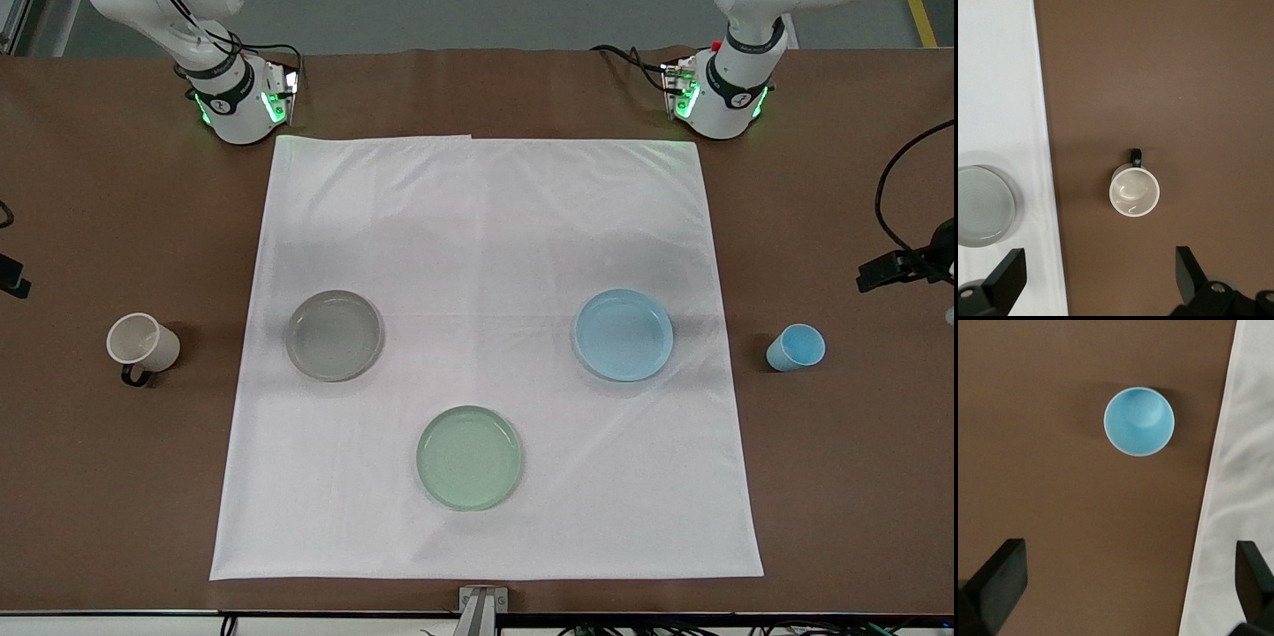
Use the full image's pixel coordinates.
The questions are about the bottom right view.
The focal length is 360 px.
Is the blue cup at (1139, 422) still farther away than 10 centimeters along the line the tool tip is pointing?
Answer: yes
